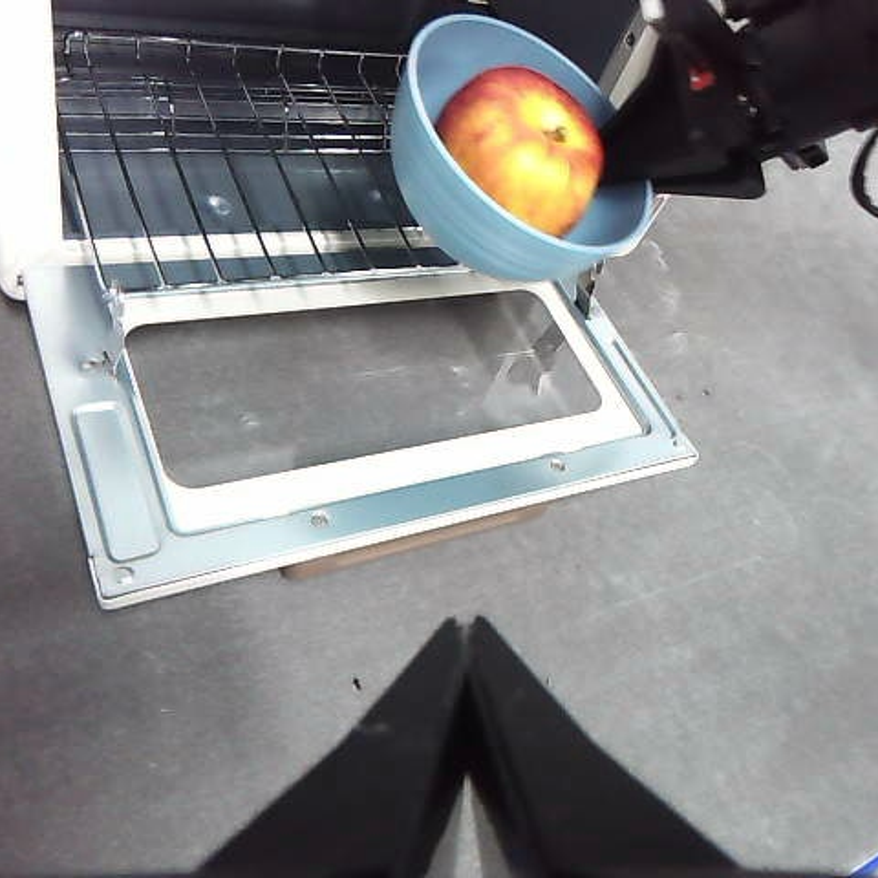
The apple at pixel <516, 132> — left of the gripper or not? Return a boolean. false
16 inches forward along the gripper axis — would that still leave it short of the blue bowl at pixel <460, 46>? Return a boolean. false
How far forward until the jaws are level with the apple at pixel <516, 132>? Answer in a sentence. The along-axis distance from the fingertips to the apple at pixel <516, 132> works out to 0.27 meters.
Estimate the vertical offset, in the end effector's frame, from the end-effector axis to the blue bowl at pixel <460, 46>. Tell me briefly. Move 0.11 meters up.
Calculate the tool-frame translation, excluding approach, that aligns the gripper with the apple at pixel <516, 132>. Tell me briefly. You'd move 0.02 meters right and 0.07 meters up.
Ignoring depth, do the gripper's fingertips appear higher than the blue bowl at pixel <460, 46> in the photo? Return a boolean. False.
